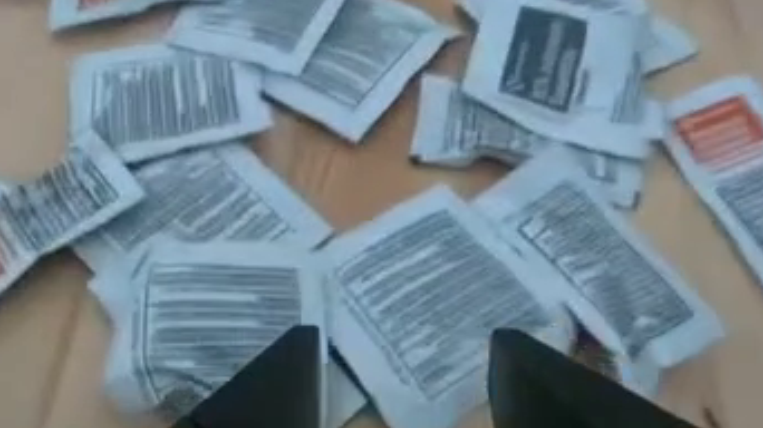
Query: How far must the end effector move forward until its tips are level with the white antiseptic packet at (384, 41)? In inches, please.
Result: Roughly 4.9 in ahead of the tips.
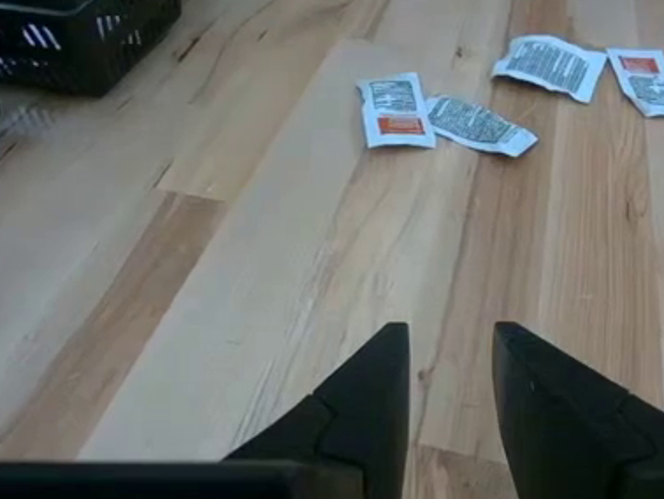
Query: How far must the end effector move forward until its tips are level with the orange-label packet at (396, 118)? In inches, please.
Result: Roughly 7.7 in ahead of the tips.
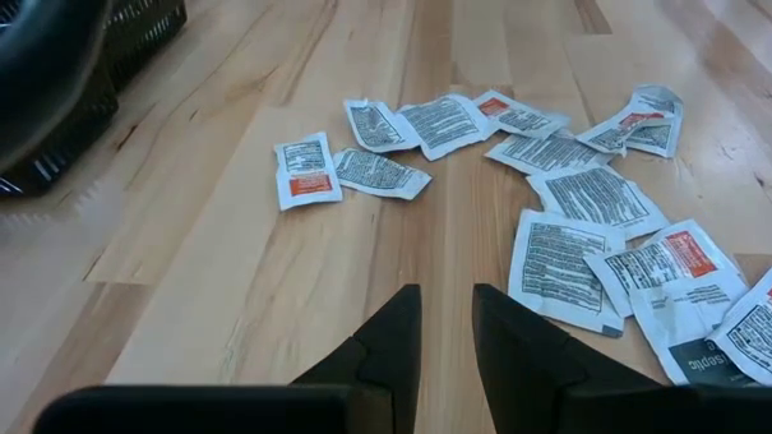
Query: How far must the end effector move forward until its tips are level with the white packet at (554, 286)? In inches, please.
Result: Roughly 2.5 in ahead of the tips.
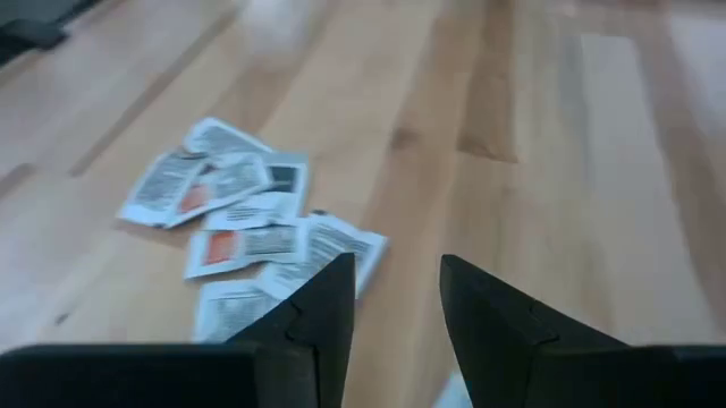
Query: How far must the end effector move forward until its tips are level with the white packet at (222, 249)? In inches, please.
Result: Roughly 2.9 in ahead of the tips.
